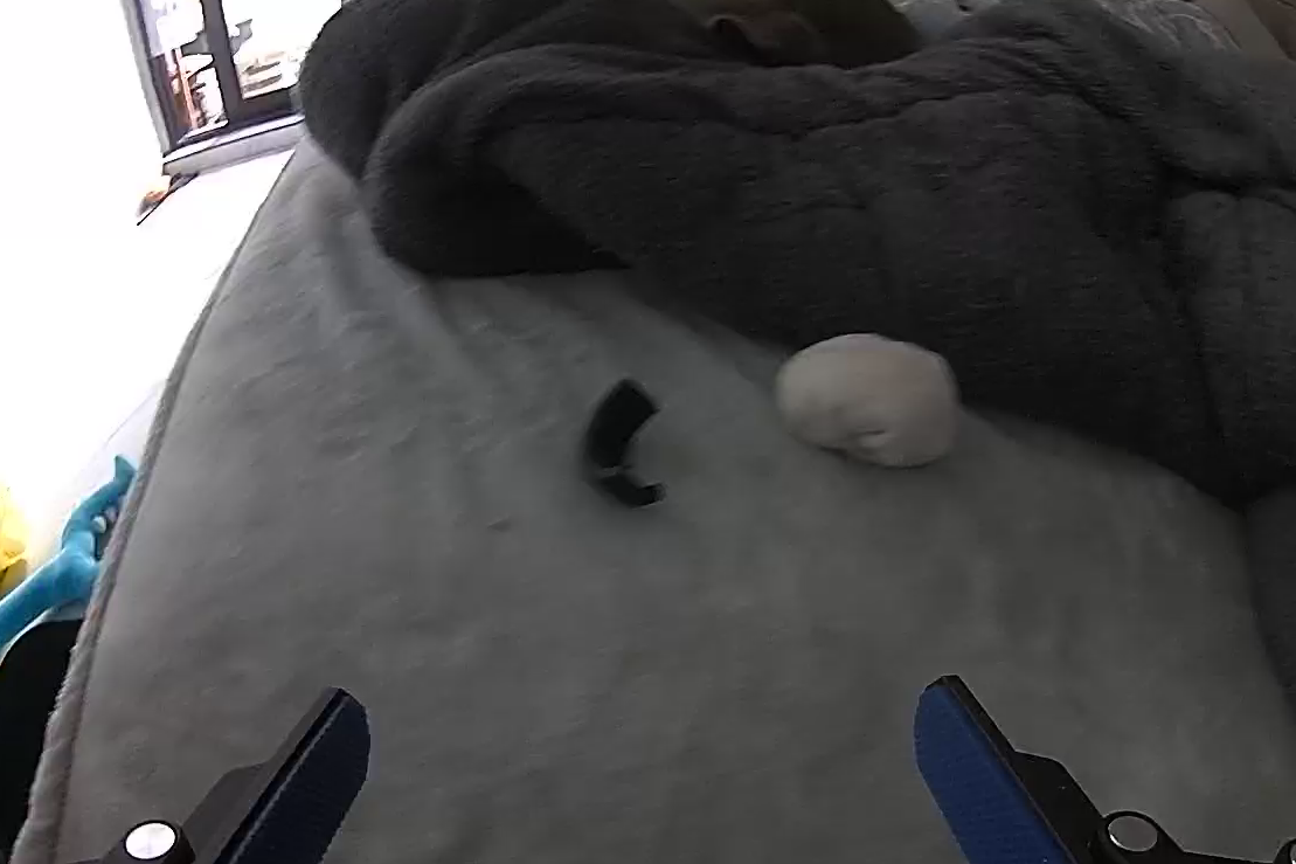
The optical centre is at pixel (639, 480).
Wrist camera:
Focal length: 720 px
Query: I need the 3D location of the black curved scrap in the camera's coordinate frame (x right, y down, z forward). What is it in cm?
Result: (-0.8, -0.9, 27.4)
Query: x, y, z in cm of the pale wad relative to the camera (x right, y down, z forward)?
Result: (8.1, -2.9, 24.3)
